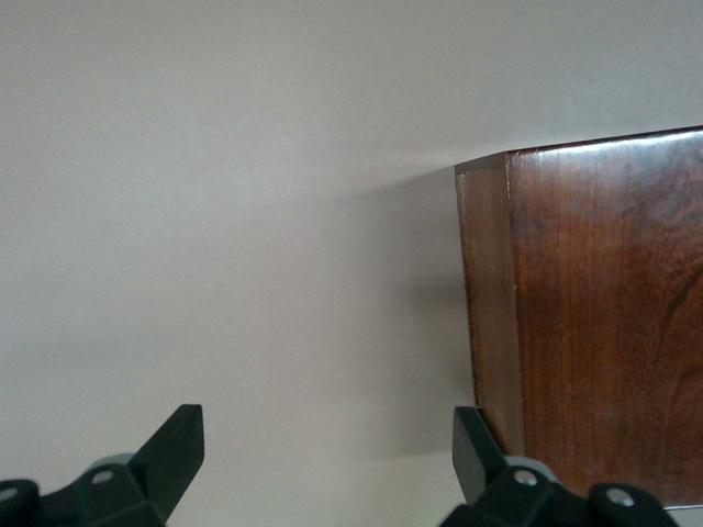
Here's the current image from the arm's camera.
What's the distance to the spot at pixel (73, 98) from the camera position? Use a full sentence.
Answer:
The distance between the lens and the spot at pixel (73, 98) is 0.556m.
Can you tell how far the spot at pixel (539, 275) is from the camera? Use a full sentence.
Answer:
The depth of the spot at pixel (539, 275) is 0.360m.
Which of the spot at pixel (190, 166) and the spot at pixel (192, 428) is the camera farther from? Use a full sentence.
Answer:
For the spot at pixel (190, 166) versus the spot at pixel (192, 428), the deeper object is the spot at pixel (190, 166).
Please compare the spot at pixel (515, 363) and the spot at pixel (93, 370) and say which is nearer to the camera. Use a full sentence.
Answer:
Of the spot at pixel (515, 363) and the spot at pixel (93, 370), the shallower in depth is the spot at pixel (515, 363).
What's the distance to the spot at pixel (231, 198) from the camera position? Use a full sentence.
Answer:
The camera sees the spot at pixel (231, 198) at a depth of 0.571m.
